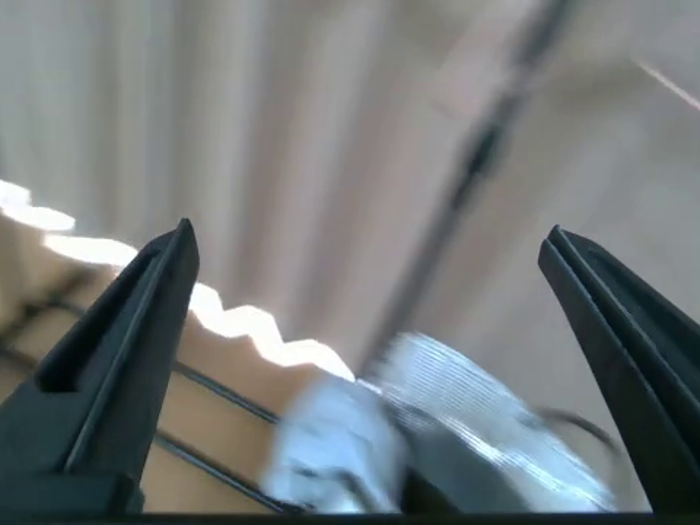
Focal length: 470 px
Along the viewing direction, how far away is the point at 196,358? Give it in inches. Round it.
Its depth is about 41 inches.
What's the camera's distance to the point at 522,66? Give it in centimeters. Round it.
Roughly 68 centimeters.
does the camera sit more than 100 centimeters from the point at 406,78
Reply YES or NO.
NO.
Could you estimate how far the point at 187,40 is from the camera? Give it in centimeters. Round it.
Its depth is about 77 centimeters.
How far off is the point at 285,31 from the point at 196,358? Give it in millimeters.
Best guess: 696 millimeters.
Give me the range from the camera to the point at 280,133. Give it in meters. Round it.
0.84 meters, roughly.
